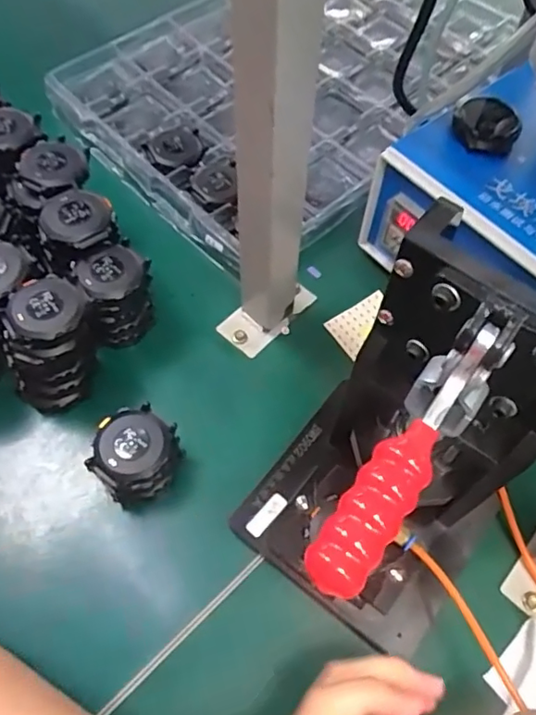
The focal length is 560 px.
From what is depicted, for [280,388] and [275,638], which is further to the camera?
[280,388]

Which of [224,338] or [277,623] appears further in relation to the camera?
[224,338]

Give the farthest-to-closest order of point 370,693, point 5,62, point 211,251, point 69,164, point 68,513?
point 5,62 > point 211,251 > point 69,164 > point 68,513 > point 370,693

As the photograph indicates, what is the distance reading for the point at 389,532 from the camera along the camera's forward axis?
6.80 inches

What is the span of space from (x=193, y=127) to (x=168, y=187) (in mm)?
88

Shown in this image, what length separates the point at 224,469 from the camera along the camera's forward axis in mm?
403

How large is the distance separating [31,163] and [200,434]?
9.36 inches

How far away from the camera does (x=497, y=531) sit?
14.35 inches

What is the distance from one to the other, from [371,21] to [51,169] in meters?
0.416

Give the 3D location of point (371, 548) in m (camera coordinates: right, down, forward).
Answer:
(0.032, 0.059, 0.170)

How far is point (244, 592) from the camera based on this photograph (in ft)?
1.179

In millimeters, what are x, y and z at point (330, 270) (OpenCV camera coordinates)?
(53, -74, 481)

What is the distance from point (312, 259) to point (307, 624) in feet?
0.937

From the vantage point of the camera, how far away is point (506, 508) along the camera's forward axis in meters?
0.359

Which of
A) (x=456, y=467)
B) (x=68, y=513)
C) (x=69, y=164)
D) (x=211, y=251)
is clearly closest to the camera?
(x=456, y=467)

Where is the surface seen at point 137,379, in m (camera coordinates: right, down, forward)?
(-0.099, 0.017, 0.430)

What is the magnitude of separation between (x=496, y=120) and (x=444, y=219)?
0.242 metres

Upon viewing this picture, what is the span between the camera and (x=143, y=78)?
0.555 metres

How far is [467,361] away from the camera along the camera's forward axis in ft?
0.597

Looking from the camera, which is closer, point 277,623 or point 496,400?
point 496,400

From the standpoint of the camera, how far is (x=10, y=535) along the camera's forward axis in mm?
363

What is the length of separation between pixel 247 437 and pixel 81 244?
0.179m

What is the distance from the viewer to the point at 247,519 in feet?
1.167
